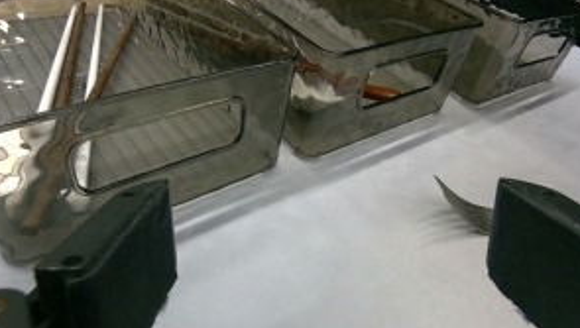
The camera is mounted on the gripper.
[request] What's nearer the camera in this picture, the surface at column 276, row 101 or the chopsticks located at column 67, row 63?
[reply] the surface at column 276, row 101
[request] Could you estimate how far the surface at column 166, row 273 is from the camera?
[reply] ~9.2 cm
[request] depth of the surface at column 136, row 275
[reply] ~7.7 cm
